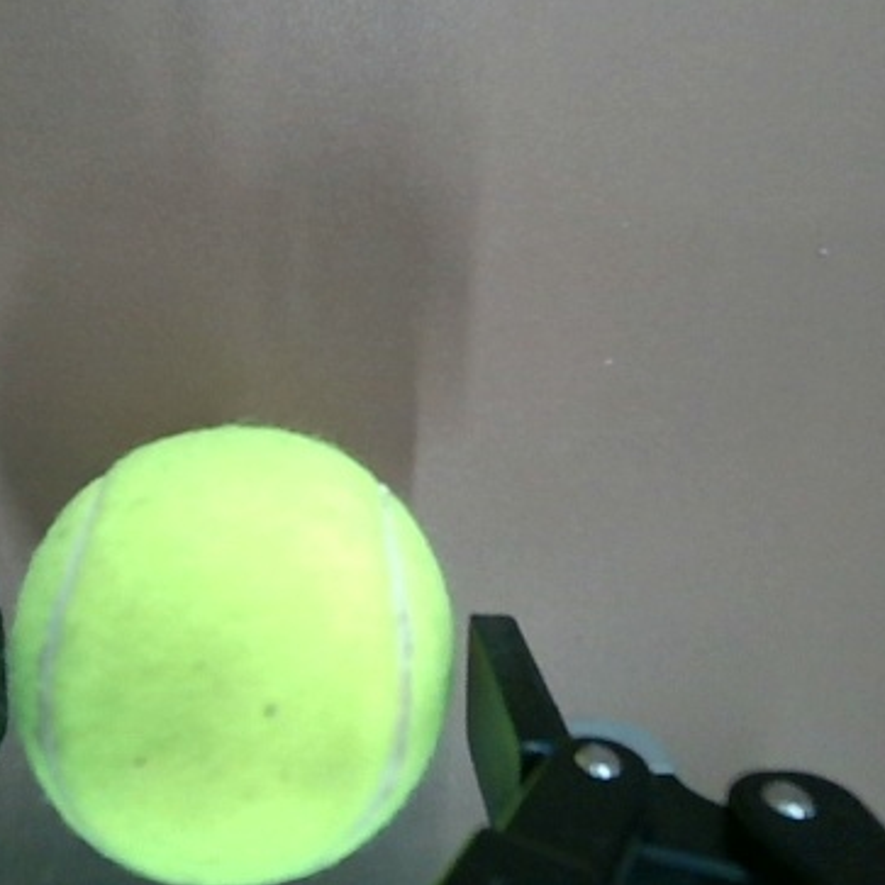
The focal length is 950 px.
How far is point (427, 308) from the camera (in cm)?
17.3
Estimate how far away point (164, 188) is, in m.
0.162
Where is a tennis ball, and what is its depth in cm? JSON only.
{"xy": [232, 642], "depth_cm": 12.5}
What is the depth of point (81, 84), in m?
0.157
